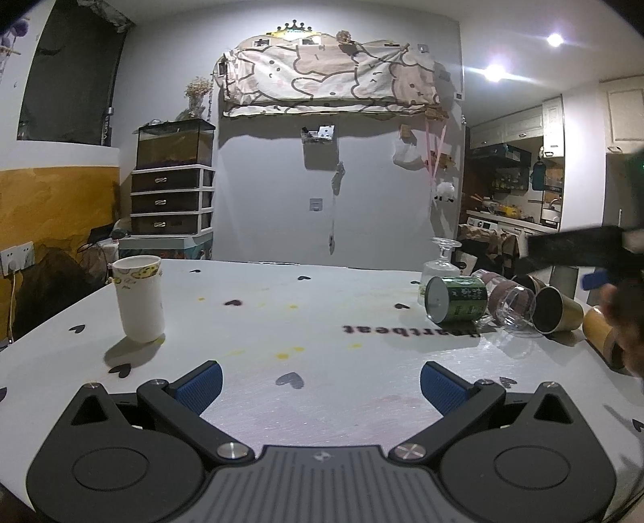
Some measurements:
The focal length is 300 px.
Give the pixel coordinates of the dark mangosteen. I can't answer that: there isn't a dark mangosteen in the photo.
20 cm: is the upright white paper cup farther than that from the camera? Yes.
